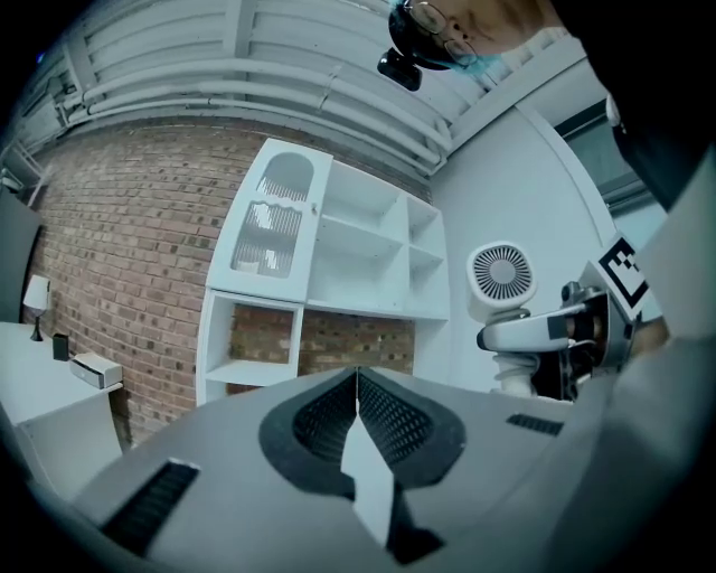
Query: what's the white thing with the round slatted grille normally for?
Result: blowing air around
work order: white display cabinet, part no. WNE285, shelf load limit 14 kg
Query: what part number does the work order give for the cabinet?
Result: WNE285
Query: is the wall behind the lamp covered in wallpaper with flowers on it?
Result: no, it's a bare brick wall.
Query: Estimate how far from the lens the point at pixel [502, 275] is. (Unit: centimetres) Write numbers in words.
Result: fourteen centimetres
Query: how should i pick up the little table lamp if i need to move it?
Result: by its base or stem, not the shade
